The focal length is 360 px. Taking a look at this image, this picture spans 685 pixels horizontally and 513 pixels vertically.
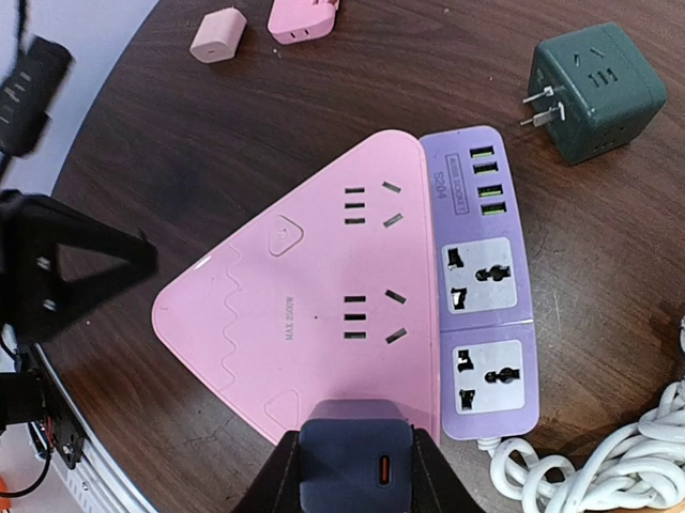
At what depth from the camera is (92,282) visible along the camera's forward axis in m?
0.153

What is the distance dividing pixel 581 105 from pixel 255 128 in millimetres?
220

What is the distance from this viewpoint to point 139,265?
0.557 ft

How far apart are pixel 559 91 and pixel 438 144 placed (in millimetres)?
71

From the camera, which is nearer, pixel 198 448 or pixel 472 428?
pixel 472 428

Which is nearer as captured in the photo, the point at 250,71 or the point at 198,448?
the point at 198,448

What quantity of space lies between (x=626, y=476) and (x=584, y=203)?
153 millimetres

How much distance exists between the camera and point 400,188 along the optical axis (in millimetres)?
128

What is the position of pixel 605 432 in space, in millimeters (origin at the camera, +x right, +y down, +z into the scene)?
(147, 102, 153)

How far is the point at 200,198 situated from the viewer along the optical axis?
0.875 ft

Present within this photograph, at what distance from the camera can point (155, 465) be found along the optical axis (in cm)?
24.7

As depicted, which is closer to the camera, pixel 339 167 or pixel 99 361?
pixel 339 167

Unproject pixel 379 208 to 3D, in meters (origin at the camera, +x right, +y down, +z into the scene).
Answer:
(0.011, -0.016, 0.128)

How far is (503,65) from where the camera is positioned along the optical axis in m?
0.205

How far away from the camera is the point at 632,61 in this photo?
0.126 meters

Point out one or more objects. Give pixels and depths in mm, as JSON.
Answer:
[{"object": "green cube adapter", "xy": [595, 91], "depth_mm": 132}, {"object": "dark blue plug", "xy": [353, 465], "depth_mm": 77}, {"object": "purple power strip", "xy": [476, 289], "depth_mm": 164}, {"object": "flat pink triangular socket", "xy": [289, 311], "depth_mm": 126}]

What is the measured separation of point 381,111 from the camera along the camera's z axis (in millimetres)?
228

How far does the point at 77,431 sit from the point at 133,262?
278mm
